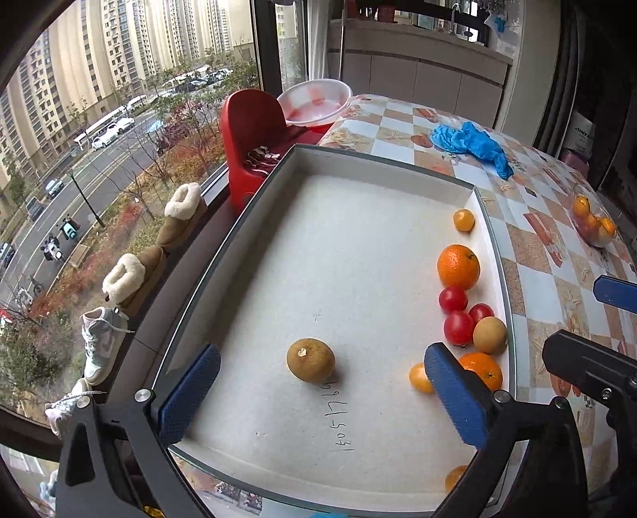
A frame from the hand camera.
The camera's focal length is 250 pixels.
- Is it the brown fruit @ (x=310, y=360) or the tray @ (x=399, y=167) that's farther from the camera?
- The tray
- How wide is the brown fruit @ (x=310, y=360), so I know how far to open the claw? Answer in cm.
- Roughly 2.8 cm
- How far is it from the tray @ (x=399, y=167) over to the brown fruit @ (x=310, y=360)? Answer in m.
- Roughly 0.214 m
